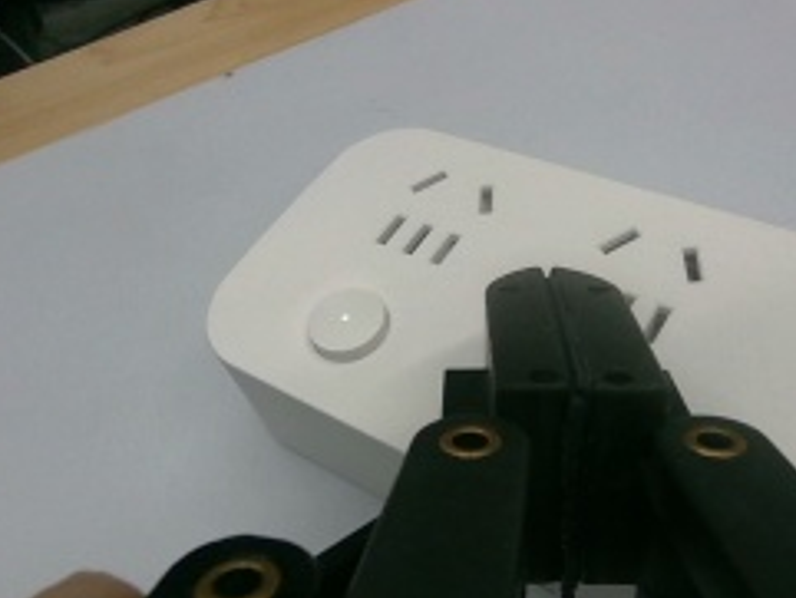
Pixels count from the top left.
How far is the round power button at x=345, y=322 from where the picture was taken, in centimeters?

About 13.0 cm

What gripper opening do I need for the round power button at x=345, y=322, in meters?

About 0.015 m

